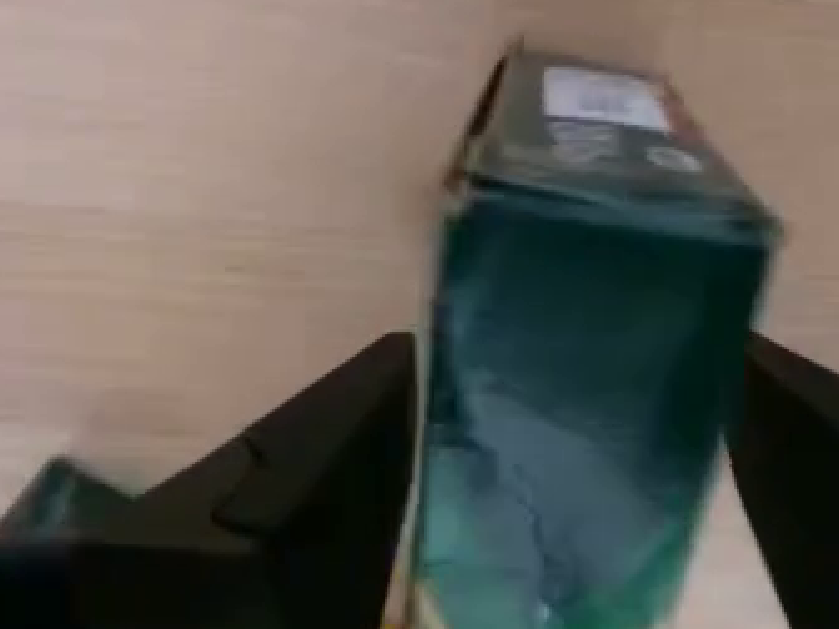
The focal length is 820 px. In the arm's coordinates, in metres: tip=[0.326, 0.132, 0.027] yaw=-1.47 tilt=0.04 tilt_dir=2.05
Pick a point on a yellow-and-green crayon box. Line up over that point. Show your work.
Yellow-and-green crayon box: at (588, 383)
Where the gripper would land: (579, 365)
Gap right in the picture ~ -0.002 m
Gap up in the picture ~ 0.019 m, ignoring height (the point only appears below the landing spot because of the viewpoint)
Picture right, in the arm's axes = (cos(yaw), sin(yaw)) = (cos(-1.47), sin(-1.47)) = (0.101, -0.995)
Picture up, in the arm's axes = (-sin(yaw), cos(yaw)) = (0.995, 0.101)
Move = gap right * picture right + gap up * picture up = -0.002 * (0.101, -0.995) + 0.019 * (0.995, 0.101) = (0.019, 0.004) m
New position = tip + move = (0.326, 0.132) + (0.019, 0.004) = (0.345, 0.136) m
Length of the move = sqrt(0.019**2 + 0.004**2) = 0.019 m
Lined up to begin with (within 0.02 m)? 0.019 < 0.02, so yes
